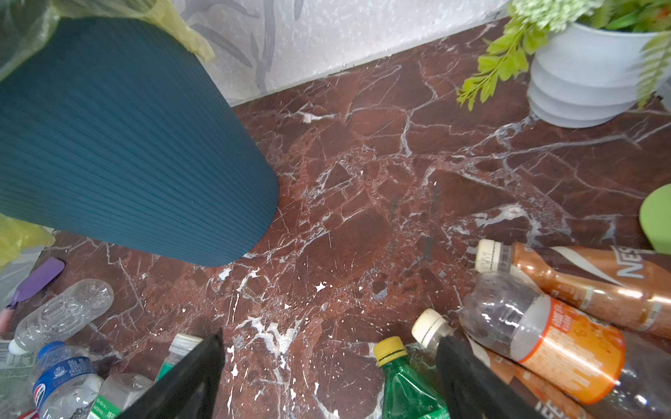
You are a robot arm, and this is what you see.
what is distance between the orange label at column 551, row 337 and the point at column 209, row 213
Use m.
The distance is about 0.328 m.

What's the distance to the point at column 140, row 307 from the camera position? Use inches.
It's 15.1 in away.

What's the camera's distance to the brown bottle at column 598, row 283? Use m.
Roughly 0.180 m.

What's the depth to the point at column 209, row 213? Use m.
I'd say 0.275 m.

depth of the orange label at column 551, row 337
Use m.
Estimated at 0.169 m.

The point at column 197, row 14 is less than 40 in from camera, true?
Yes.

